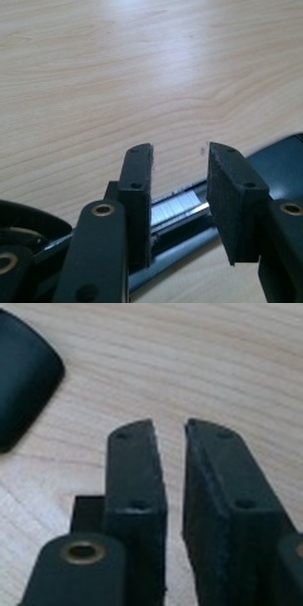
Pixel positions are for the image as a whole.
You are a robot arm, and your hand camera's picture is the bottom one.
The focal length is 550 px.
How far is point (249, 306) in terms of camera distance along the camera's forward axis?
0.624ft

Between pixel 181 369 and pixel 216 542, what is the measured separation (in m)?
0.111

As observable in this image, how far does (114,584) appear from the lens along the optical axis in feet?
0.203

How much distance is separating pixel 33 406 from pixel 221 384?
0.061m

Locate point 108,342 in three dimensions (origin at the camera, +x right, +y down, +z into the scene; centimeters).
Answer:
(-1.5, -3.9, 18.8)

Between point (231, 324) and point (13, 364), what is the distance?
7.5 cm

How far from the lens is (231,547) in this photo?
7.4 cm

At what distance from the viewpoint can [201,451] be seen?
92mm

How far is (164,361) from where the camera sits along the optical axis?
18.2 cm

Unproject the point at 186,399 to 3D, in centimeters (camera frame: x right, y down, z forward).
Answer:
(1.1, -1.8, 17.4)

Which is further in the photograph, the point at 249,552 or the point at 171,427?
the point at 171,427

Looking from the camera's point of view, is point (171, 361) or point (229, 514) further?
point (171, 361)

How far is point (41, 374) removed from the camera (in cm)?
17.4

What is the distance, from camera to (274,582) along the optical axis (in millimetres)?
69

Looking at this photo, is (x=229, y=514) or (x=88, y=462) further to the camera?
(x=88, y=462)

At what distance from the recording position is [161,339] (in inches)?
7.35

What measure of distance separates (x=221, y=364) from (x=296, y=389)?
0.025 meters

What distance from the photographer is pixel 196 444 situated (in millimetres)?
95

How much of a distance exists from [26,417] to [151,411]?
40 mm

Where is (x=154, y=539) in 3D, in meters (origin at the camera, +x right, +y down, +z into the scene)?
(0.000, 0.012, 0.075)
